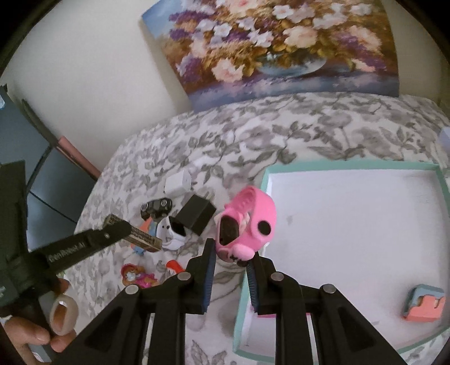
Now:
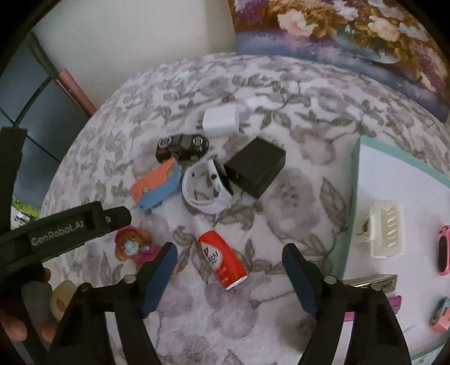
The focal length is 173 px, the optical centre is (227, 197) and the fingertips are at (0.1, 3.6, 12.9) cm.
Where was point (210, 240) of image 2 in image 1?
[170, 265]
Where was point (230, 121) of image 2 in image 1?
[180, 184]
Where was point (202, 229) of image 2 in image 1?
[168, 260]
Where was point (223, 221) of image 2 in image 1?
[181, 253]
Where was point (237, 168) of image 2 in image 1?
[181, 219]
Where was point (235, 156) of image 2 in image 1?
[180, 211]
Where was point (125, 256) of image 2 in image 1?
[128, 282]
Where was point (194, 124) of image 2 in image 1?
[162, 189]
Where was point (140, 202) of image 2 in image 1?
[136, 248]
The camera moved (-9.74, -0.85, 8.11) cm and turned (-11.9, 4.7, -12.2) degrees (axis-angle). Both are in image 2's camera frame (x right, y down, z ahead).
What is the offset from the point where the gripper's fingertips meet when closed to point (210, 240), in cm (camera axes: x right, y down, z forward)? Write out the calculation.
In image 1: (170, 265)
Lens distortion: too large to triangulate
Estimated depth ≈ 14.7 cm
Right of the camera = (x − centre x) × depth / focal length = (210 − 227) × 14.7 / 173 = -1.4 cm
Down from the camera = (y − centre y) × depth / focal length = (240 − 197) × 14.7 / 173 = 3.7 cm
Offset = (right, down, depth) − fingertips = (-1.4, 3.7, 14.7) − (0.1, 3.6, 12.9) = (-1.5, 0.1, 1.8) cm
If I closed now, would that point be between the fingertips? no
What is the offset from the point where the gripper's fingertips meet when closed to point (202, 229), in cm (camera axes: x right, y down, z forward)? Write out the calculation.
In image 1: (168, 260)
Lens distortion: too large to triangulate
Estimated depth ≈ 15.6 cm
Right of the camera = (x − centre x) × depth / focal length = (202 − 227) × 15.6 / 173 = -2.3 cm
Down from the camera = (y − centre y) × depth / focal length = (229 − 197) × 15.6 / 173 = 2.9 cm
Offset = (right, down, depth) − fingertips = (-2.3, 2.9, 15.6) − (0.1, 3.6, 12.9) = (-2.4, -0.7, 2.7) cm
If I closed now, would that point be between the fingertips? no
